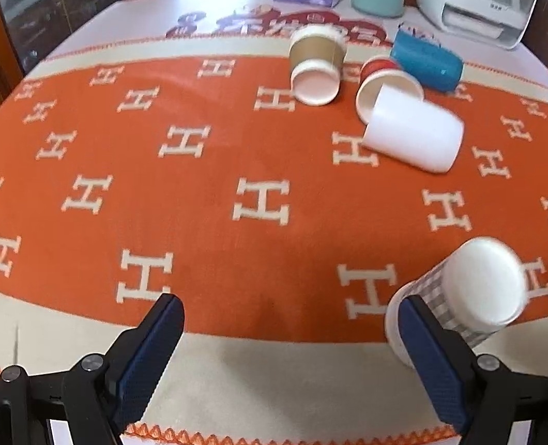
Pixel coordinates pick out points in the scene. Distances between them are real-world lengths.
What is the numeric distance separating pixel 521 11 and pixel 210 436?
0.890 m

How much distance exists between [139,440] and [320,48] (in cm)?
40.6

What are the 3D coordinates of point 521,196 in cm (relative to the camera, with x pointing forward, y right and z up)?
(28.2, 28.2, 2.6)

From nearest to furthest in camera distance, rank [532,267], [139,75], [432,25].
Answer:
[532,267] → [139,75] → [432,25]

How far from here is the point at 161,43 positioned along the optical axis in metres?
0.445

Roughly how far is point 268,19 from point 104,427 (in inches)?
24.03

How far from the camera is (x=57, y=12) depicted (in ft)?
3.521

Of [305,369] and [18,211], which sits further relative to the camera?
[18,211]

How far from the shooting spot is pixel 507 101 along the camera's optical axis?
38.9 cm

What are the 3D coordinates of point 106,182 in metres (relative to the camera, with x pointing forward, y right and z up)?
(0.283, -0.166, 0.038)

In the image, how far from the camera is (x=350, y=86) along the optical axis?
1.227 ft

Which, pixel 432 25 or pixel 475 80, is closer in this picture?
pixel 475 80

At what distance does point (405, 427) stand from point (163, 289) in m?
0.202

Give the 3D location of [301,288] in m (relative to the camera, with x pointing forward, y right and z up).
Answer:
(0.231, 0.020, -0.048)

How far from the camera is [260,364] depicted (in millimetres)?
201

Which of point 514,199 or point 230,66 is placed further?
point 230,66

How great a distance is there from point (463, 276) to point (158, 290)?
0.206 m

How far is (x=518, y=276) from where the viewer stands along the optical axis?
0.142 m

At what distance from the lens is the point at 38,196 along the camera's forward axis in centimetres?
27.4

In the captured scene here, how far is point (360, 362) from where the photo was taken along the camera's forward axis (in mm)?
200

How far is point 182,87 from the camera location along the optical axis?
366 mm

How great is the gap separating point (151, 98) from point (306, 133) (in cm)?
20.0

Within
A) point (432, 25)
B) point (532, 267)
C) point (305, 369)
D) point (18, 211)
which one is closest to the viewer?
point (305, 369)
